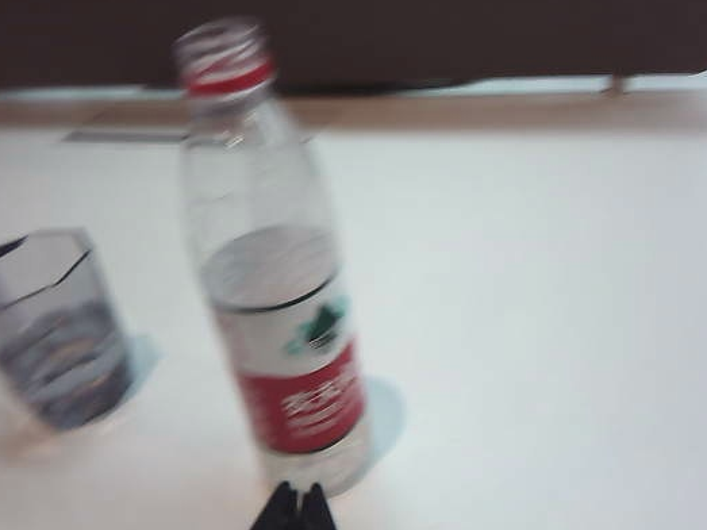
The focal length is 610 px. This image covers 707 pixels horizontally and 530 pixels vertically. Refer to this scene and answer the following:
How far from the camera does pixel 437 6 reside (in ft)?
2.227

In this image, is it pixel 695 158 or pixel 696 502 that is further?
pixel 695 158

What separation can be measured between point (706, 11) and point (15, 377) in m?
0.657

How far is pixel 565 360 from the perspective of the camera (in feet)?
1.217

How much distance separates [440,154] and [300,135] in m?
0.185

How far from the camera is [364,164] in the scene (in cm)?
63.7

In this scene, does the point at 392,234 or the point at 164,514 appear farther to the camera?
the point at 392,234

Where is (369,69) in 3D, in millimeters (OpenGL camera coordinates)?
(20, 240, -757)

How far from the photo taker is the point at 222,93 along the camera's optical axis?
0.719 ft

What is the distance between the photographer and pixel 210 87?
21.7 cm

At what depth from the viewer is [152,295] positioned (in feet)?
1.652

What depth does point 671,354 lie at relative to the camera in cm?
36.0

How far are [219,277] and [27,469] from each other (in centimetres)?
22.2

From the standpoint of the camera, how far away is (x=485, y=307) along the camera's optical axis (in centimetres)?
42.2

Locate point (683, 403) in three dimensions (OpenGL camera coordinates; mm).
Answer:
(178, -75, -331)

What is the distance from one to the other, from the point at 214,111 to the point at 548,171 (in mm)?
409

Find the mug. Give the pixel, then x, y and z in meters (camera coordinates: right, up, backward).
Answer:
(46, 327), at (-0.175, -0.036, -0.353)

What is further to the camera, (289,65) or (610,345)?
(289,65)
